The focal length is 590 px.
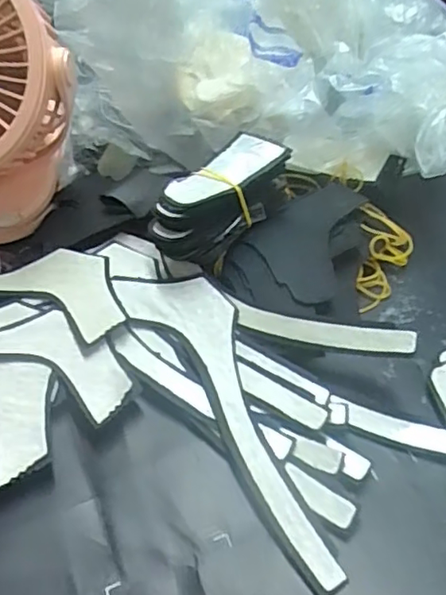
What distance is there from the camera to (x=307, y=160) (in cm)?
36.9

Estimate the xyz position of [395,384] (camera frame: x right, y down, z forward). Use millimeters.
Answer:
(86, 43, 297)

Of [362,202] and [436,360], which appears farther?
[362,202]

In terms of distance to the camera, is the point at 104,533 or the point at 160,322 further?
the point at 160,322

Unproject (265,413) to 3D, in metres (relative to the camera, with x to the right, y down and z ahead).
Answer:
(0.020, 0.054, 0.282)

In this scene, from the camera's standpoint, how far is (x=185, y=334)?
1.024 feet

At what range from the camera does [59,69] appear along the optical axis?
320mm

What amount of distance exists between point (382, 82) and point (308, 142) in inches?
2.26

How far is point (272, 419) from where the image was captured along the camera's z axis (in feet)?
0.915

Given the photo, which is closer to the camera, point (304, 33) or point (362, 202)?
point (362, 202)

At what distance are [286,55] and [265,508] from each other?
0.825ft

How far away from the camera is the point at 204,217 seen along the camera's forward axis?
31.4 cm

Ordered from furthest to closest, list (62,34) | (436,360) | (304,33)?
(304,33) → (62,34) → (436,360)

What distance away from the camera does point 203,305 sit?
314 millimetres

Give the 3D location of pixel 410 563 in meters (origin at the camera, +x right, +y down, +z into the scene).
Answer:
(0.075, 0.105, 0.242)

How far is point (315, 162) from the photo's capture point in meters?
0.369

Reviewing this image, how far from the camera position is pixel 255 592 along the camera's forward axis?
0.237m

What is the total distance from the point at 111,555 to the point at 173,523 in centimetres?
2.8

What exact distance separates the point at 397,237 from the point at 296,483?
0.528ft

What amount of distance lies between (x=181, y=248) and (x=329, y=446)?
4.91 inches

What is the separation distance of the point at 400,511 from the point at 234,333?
0.369 ft

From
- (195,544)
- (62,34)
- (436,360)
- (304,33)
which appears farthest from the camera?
(304,33)

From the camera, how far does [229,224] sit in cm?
32.4
